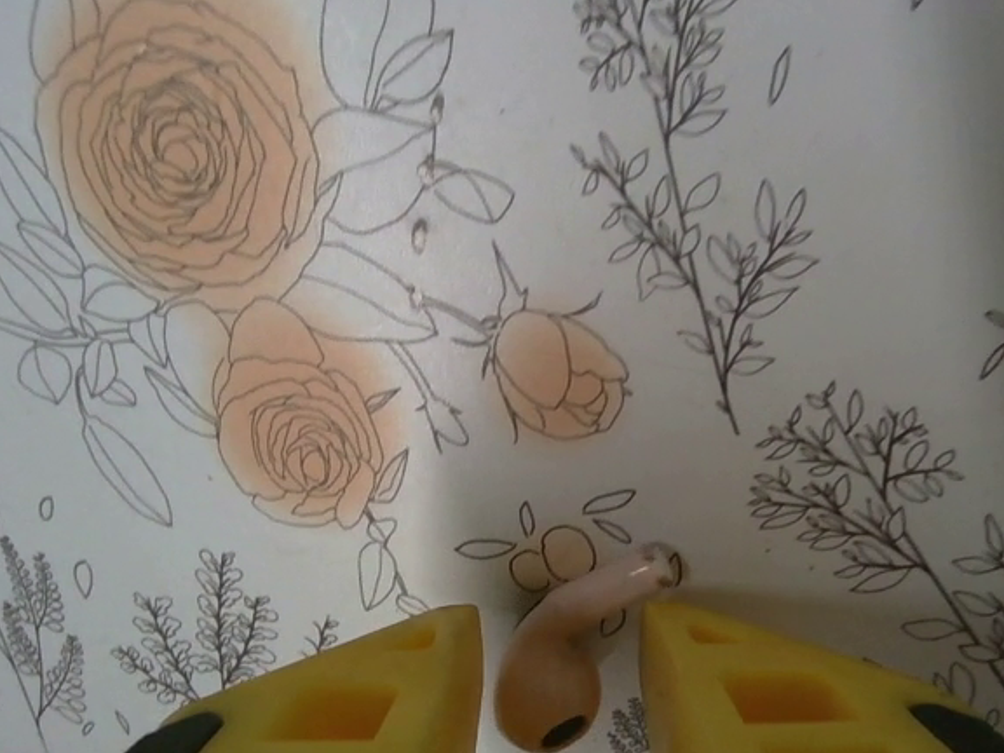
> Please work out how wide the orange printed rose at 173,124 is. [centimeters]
4.0 centimeters.
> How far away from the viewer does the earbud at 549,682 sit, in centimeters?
9.5 centimeters.
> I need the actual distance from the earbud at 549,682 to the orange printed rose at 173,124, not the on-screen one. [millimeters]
91 millimeters.
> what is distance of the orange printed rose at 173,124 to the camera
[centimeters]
8.9 centimeters.
